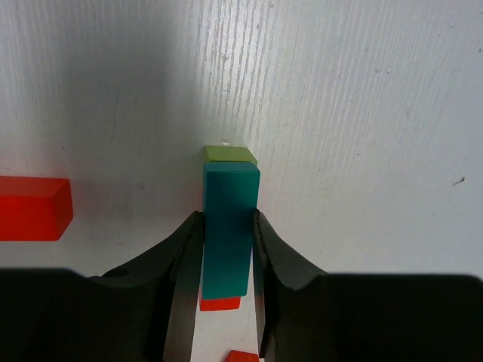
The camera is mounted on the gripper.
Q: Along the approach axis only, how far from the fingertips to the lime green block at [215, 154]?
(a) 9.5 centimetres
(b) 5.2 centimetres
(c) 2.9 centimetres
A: (c) 2.9 centimetres
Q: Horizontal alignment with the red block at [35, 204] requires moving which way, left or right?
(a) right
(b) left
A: (b) left
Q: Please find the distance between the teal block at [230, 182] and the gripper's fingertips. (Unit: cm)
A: 2.1 centimetres
